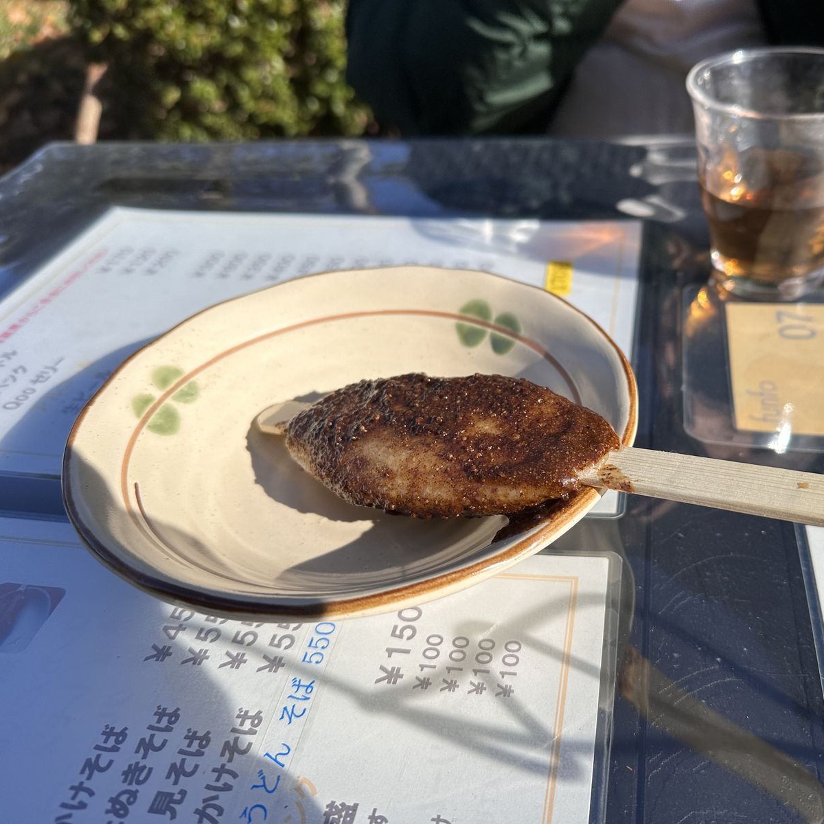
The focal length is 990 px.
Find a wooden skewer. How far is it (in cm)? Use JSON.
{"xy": [744, 489], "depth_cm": 25.6}
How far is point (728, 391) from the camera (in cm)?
34.8
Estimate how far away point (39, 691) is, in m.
0.260
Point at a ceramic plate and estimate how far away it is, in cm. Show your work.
Pixel: (242, 478)
Edges: (71, 518), (612, 342)
Apparent span = sqrt((612 - 71)^2 + (518 - 342)^2) = 569 px
True span: about 17.1 cm
Depth = focal length * true span / apparent span = 990 * 17.1 / 569 = 29.8 cm
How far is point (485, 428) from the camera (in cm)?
27.8
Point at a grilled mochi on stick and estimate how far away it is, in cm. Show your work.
Pixel: (449, 443)
Edges: (288, 443), (617, 446)
Apparent span = sqrt((617 - 288)^2 + (446 - 443)^2) = 329 px
True span: about 9.2 cm
Depth = focal length * true span / apparent span = 990 * 9.2 / 329 = 27.7 cm
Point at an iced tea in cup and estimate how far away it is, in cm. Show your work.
Pixel: (784, 159)
Edges: (755, 298), (808, 49)
Apparent span = sqrt((808 - 755)^2 + (298 - 49)^2) = 255 px
True span: about 9.7 cm
Depth = focal length * true span / apparent span = 990 * 9.7 / 255 = 37.7 cm
